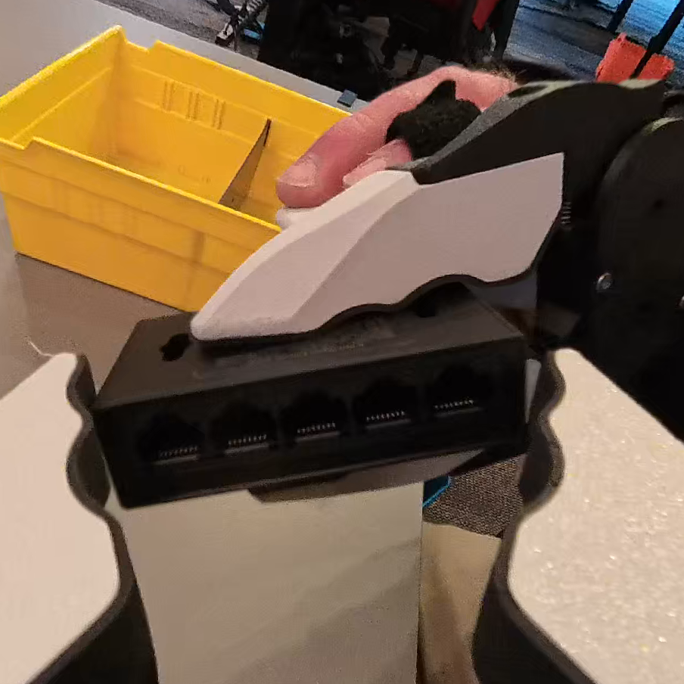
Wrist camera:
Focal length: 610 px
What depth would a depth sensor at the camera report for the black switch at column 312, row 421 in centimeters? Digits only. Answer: 12
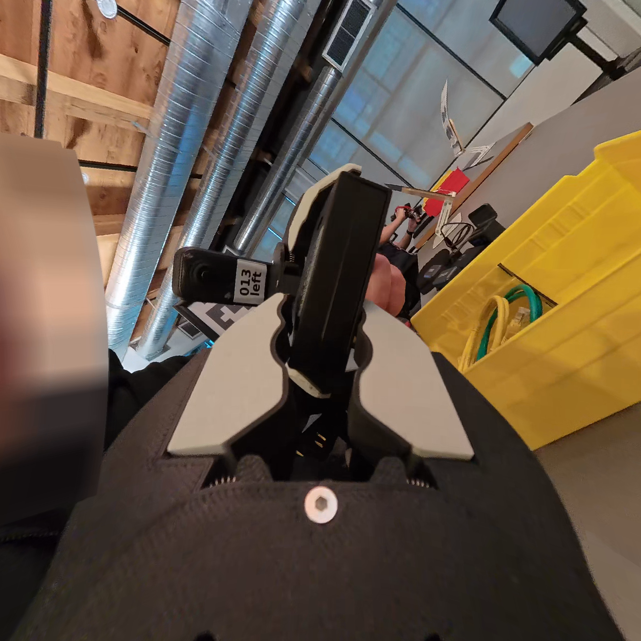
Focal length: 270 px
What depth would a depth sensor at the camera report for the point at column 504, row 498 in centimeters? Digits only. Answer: 5
